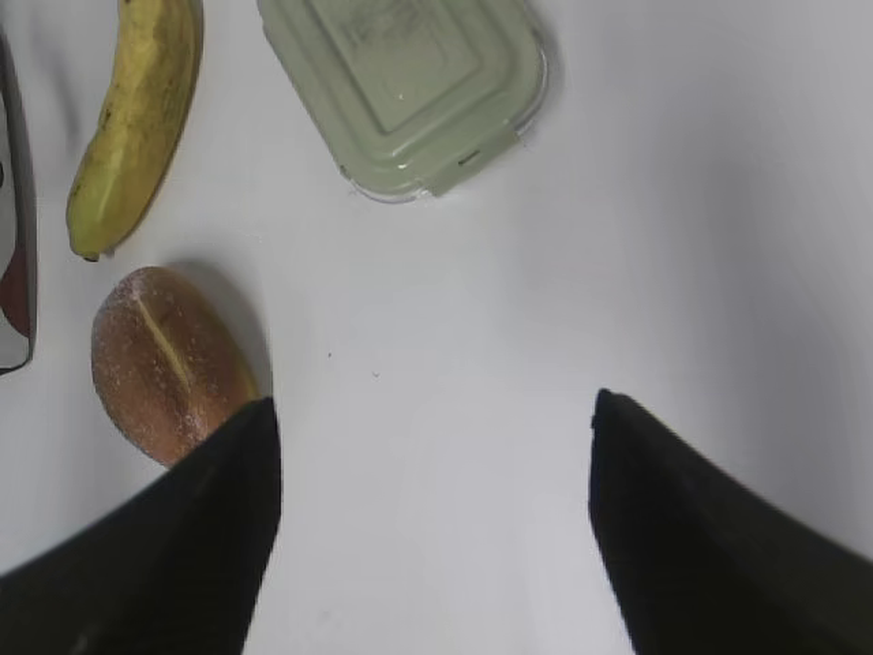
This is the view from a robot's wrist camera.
Prompt: Where in 3D space is the banana, relative to the camera? Use the camera axes x right, y down, z forward and give the answer in cm.
Response: [-16.8, -9.9, 37.1]

Prompt: What are the coordinates, in cm, of the bread in a camera-centered frame with axes x right, y down, z forward?
Response: [-13.5, 2.9, 32.9]

